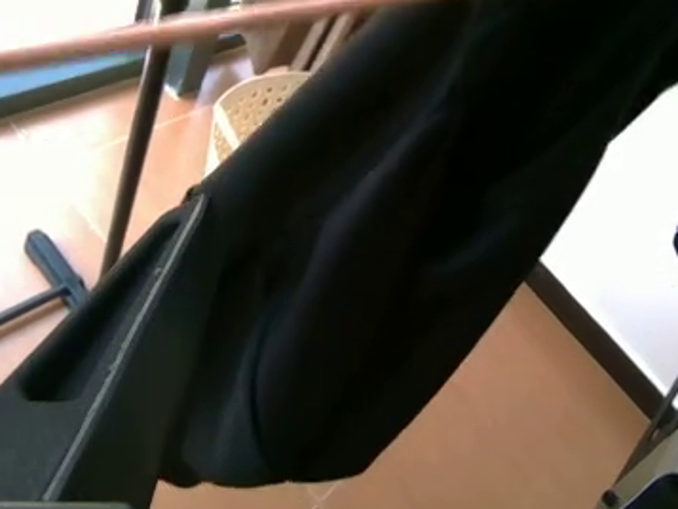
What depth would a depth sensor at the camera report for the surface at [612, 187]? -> Maybe 1.33 metres.
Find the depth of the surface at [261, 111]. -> It's 1.26 metres away.
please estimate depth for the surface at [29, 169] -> Roughly 1.26 metres from the viewpoint.
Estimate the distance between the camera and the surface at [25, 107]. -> Somewhere near 1.32 metres.
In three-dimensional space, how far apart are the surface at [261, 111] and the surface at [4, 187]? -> Best guess: 0.50 metres.
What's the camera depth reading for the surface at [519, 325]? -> Around 1.55 metres.
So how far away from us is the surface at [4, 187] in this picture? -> Around 1.22 metres.
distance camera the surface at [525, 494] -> 1.31 metres, roughly.
